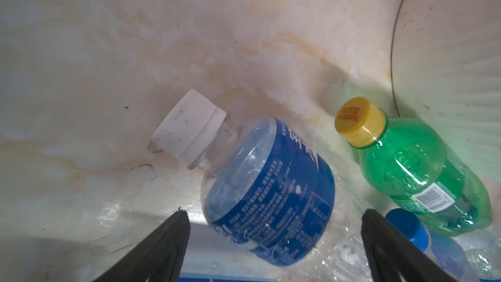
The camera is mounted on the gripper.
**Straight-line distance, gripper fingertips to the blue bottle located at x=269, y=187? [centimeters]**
about 2.5 cm

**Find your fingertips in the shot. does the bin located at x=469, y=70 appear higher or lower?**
higher

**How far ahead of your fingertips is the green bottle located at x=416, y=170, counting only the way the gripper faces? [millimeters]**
about 35 mm

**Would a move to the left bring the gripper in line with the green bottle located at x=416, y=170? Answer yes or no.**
no

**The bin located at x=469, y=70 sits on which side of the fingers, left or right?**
right

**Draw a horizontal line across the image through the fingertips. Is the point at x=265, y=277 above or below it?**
below

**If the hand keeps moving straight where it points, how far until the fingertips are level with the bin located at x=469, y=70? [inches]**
about 2.6 in

